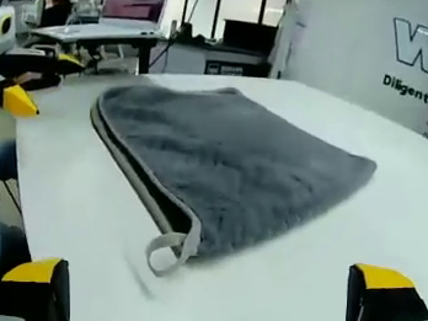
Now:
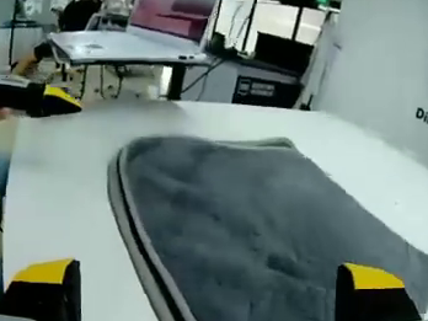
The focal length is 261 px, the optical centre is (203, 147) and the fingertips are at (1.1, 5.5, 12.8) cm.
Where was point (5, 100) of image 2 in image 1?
[29, 65]
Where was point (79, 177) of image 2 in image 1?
[70, 116]
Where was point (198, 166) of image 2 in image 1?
[162, 105]
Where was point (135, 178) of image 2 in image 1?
[111, 110]
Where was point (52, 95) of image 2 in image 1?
[64, 59]
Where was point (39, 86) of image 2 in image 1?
[54, 54]
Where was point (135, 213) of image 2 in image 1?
[115, 129]
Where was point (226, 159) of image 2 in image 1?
[185, 101]
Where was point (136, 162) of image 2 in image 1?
[111, 101]
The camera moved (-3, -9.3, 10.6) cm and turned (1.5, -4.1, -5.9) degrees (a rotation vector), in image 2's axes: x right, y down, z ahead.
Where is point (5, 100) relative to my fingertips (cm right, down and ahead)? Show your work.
In image 1: (29, 65)
Lens distortion: too large to triangulate
Depth by eye ≈ 22.0 cm
Right of the camera ≈ -21.5 cm
Down from the camera ≈ -5.2 cm
From the fingertips = (right, down, depth) - fingertips = (-21.5, -5.2, 22.0) - (1.1, 5.5, 12.8) = (-22.6, -10.7, 9.2) cm
Would closing now pinch that exact spot? no
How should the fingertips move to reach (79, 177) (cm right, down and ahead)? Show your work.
In image 1: (70, 116)
Lens distortion: too large to triangulate
Depth by eye ≈ 27.9 cm
Right of the camera ≈ -14.5 cm
Down from the camera ≈ 3.5 cm
From the fingertips = (right, down, depth) - fingertips = (-14.5, 3.5, 27.9) - (1.1, 5.5, 12.8) = (-15.6, -2.0, 15.1) cm
Would closing now pinch that exact spot? no
